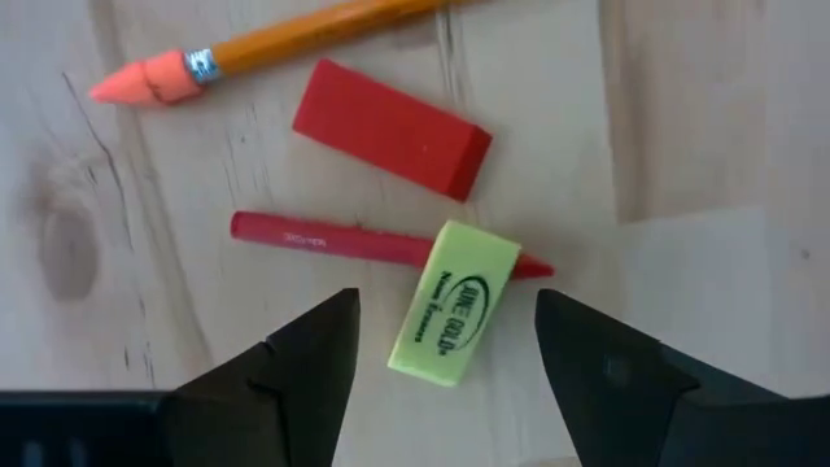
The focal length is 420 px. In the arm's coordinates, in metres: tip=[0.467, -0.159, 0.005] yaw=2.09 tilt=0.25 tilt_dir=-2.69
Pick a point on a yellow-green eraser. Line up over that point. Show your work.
Yellow-green eraser: pixel (453, 301)
Going straight down, the gripper lands at: (456, 310)
Error right in the picture ≈ -0.001 m
Error up in the picture ≈ 0.002 m
Picture right, in the arm's axes = (cos(yaw), sin(yaw)) = (cos(2.09), sin(2.09)) = (-0.496, 0.868)
Picture up, in the arm's axes = (-sin(yaw), cos(yaw)) = (-0.868, -0.496)
Move = error right * picture right + error up * picture up = -0.001 * (-0.496, 0.868) + 0.002 * (-0.868, -0.496) = (-0.001, -0.002) m
Goal = tip + move = (0.467, -0.159) + (-0.001, -0.002) = (0.466, -0.161) m
Length of the move = sqrt((-0.001)^2 + (-0.002)^2) = 0.002 m
Lined up before the move (within 0.02 m)? 0.002 < 0.02, so yes
